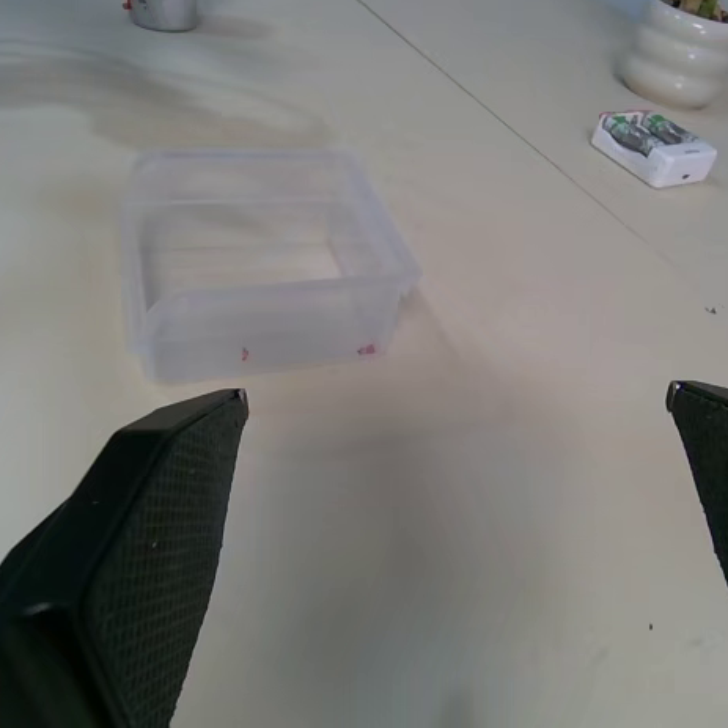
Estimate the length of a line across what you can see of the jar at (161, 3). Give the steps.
Physical span ≈ 5.7 cm
Edges: (123, 3), (197, 3)
Span in pixels = 197 − 123 = 74 px
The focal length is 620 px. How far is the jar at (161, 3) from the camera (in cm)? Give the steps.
Depth = focal length × physical span ÷ span in pixels = 620 × 5.7 ÷ 74 = 47.8 cm
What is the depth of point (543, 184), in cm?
44.7
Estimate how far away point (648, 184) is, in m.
0.49
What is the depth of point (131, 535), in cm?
6.3
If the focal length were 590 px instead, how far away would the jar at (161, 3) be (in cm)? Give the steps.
Depth = focal length × physical span ÷ span in pixels = 590 × 5.7 ÷ 74 = 45.4 cm
